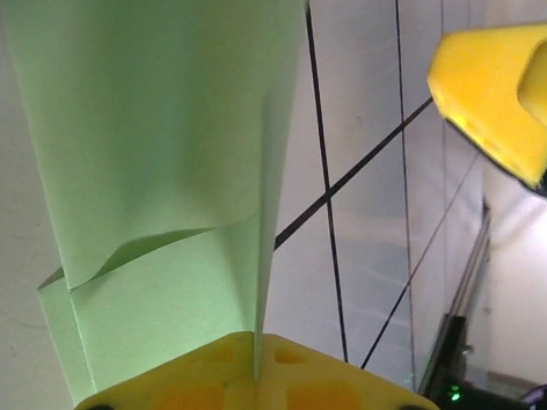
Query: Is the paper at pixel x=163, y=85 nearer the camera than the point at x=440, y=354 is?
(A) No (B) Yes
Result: (B) Yes
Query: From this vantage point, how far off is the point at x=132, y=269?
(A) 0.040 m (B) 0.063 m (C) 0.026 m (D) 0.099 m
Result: (D) 0.099 m
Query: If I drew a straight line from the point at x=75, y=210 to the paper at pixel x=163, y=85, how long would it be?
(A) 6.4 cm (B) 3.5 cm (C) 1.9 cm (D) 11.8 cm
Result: (B) 3.5 cm
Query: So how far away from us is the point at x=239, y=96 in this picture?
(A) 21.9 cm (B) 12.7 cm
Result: (B) 12.7 cm
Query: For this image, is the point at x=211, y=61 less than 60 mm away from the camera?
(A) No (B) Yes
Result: (A) No
